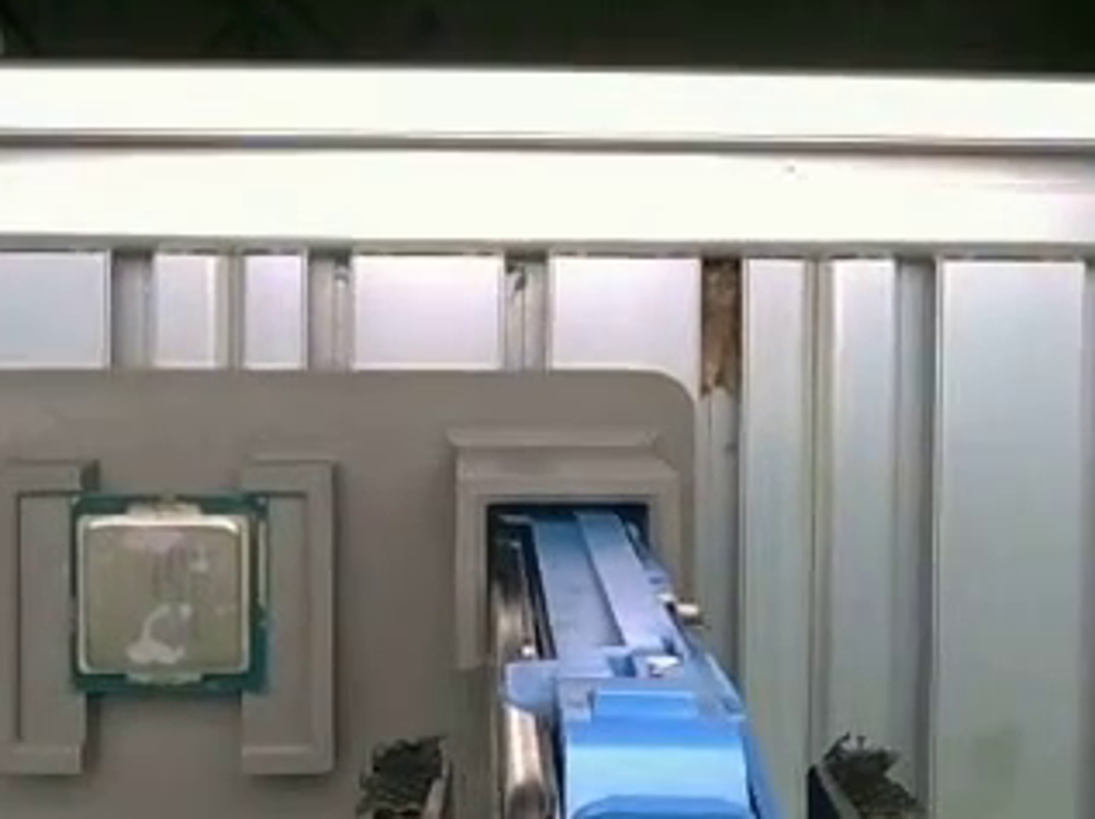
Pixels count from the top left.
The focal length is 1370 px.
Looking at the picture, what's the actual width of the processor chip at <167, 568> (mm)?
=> I'd estimate 35 mm.
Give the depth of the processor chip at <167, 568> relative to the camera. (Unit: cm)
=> Approximately 25.4 cm.
